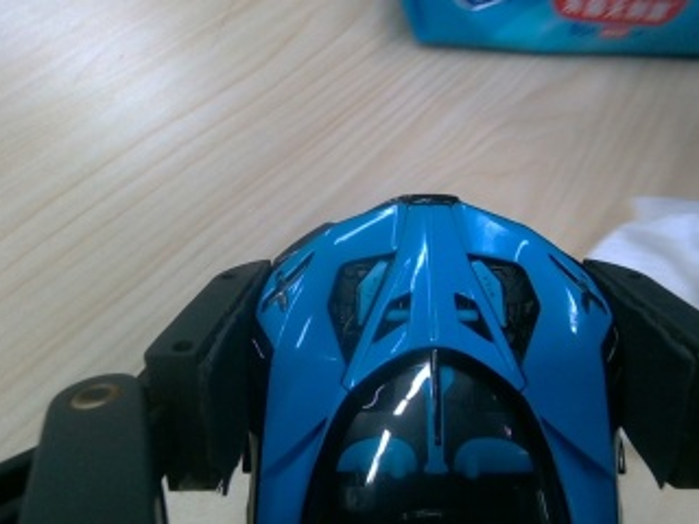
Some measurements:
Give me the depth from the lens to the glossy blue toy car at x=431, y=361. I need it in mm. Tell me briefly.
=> 70 mm.
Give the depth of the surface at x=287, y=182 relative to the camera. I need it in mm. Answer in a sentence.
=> That's 197 mm.
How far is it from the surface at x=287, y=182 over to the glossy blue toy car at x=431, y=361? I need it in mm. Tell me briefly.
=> Roughly 141 mm.
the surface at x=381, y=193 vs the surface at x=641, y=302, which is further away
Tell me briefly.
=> Farther: the surface at x=381, y=193
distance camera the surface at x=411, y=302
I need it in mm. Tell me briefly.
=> Somewhere near 75 mm.
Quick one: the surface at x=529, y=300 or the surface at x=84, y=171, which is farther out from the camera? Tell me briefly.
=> Probably the surface at x=84, y=171.
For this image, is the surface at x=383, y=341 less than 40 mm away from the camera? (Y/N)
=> N
